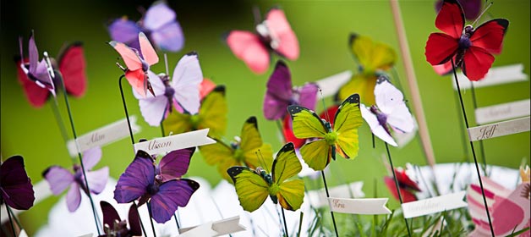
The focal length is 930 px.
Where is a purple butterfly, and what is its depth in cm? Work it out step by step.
Pixel: (157, 183)
Endpoints: (114, 191), (196, 182)
Span in the image = sqrt((196 - 114)^2 + (191 - 182)^2) = 82 px
Physical span: about 7.1 cm
Distance from the camera = focal length * physical span / span in the image = 930 * 7.1 / 82 = 80.5 cm
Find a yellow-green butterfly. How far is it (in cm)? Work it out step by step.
Pixel: (270, 183)
Endpoints: (236, 190), (300, 170)
Span in the image = sqrt((300 - 236)^2 + (190 - 170)^2) = 67 px
Physical span: about 5.8 cm
Distance from the camera = focal length * physical span / span in the image = 930 * 5.8 / 67 = 80.5 cm
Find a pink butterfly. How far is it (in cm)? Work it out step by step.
Pixel: (265, 41)
Endpoints: (233, 52), (294, 32)
Span in the image = sqrt((294 - 233)^2 + (52 - 32)^2) = 64 px
Physical span: about 7.7 cm
Distance from the camera = focal length * physical span / span in the image = 930 * 7.7 / 64 = 111.9 cm
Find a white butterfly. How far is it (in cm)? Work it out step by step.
Pixel: (387, 112)
Endpoints: (380, 76), (394, 146)
Span in the image = sqrt((394 - 380)^2 + (146 - 76)^2) = 71 px
Physical span: about 6.3 cm
Distance from the camera = focal length * physical span / span in the image = 930 * 6.3 / 71 = 82.5 cm
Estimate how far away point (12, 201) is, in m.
0.810
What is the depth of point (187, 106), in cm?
86.8
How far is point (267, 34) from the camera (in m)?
1.100
